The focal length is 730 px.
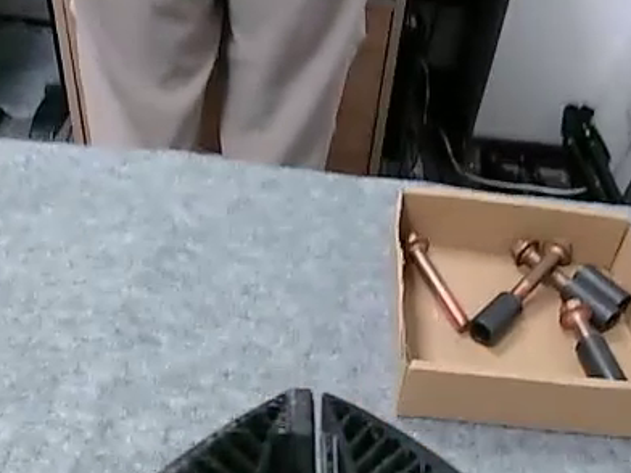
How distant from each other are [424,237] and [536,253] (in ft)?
0.23

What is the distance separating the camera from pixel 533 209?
0.46 m

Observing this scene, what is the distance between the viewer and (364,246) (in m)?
0.47

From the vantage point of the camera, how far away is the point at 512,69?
4.994 feet

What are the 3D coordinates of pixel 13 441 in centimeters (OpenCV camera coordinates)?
(-14.4, 9.8, 35.1)

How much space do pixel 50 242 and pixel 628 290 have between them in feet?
1.17

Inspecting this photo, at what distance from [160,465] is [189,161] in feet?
0.84

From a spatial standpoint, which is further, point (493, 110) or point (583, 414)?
point (493, 110)

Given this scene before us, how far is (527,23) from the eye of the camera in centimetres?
146.5

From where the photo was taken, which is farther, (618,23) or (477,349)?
(618,23)

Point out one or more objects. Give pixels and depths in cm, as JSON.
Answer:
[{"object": "box", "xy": [541, 398], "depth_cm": 34.0}]

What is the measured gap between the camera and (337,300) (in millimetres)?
427

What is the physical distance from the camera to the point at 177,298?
42.8 centimetres

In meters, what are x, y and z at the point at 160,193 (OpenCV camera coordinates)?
(-0.106, -0.029, 0.508)

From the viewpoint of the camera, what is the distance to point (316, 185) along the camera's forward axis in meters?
0.52

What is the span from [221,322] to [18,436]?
4.63 inches

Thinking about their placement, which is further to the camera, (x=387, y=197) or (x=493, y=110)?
(x=493, y=110)

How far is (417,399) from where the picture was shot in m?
0.35
